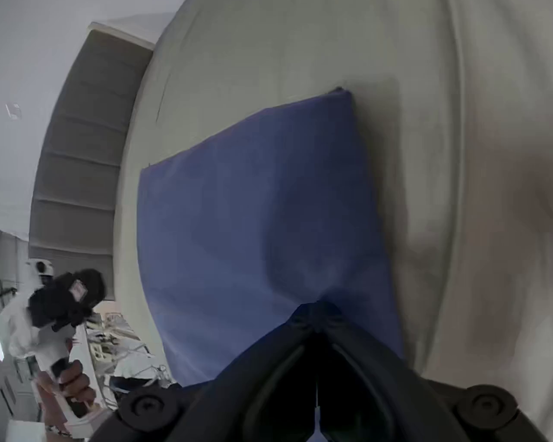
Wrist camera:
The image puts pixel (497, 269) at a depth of 2.4 inches.
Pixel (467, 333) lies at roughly 2.7 inches from the camera.
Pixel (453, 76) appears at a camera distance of 2.8 inches.
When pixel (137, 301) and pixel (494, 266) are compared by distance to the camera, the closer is pixel (494, 266).
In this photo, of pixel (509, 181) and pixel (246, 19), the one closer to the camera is pixel (509, 181).
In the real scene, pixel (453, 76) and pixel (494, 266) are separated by 3.1 inches, point to point.
